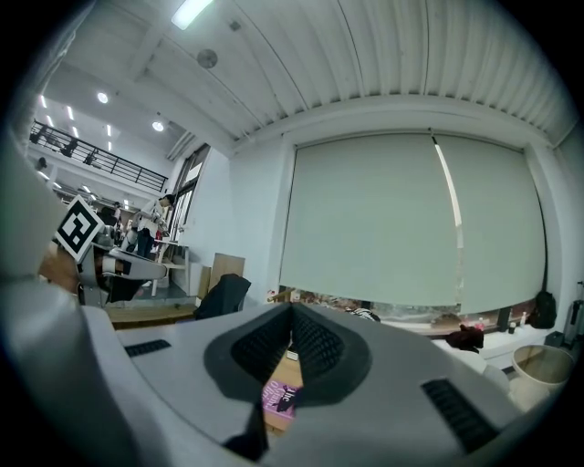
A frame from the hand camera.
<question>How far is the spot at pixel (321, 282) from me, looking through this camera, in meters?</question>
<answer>In camera coordinates, the spot at pixel (321, 282) has a depth of 1.25 metres.</answer>
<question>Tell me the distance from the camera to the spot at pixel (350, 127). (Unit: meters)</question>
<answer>The z-distance from the camera to the spot at pixel (350, 127) is 1.32 metres.</answer>
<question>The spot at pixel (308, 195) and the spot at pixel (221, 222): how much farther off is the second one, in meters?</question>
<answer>From the viewpoint, the spot at pixel (221, 222) is farther than the spot at pixel (308, 195) by approximately 0.33 metres.</answer>
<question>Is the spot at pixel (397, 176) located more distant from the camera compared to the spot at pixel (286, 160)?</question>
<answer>Nope</answer>
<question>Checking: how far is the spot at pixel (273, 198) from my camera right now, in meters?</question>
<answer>Relative to the camera, the spot at pixel (273, 198) sits at a depth of 1.45 metres.</answer>
